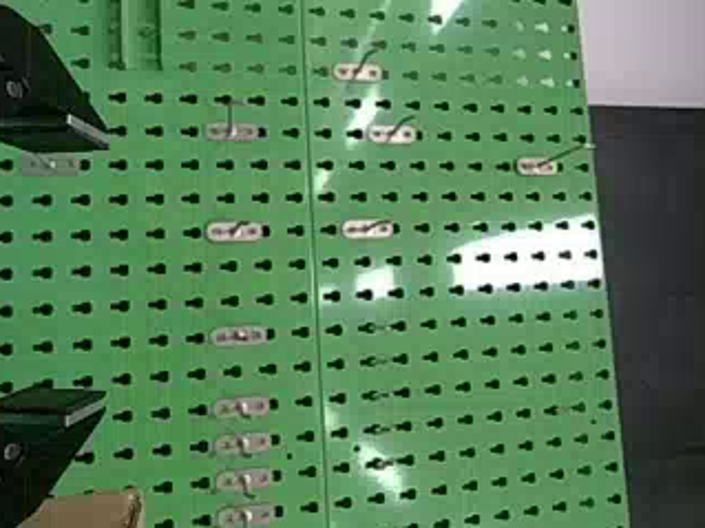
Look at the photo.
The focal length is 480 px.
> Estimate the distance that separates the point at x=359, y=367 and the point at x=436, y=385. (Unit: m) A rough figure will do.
approximately 0.14 m
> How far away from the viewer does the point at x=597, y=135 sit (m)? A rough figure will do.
approximately 1.03 m
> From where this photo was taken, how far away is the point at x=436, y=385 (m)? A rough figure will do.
approximately 0.83 m
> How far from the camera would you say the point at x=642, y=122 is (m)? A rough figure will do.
approximately 1.07 m
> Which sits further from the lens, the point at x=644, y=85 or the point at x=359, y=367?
the point at x=644, y=85
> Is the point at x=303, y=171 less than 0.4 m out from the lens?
no
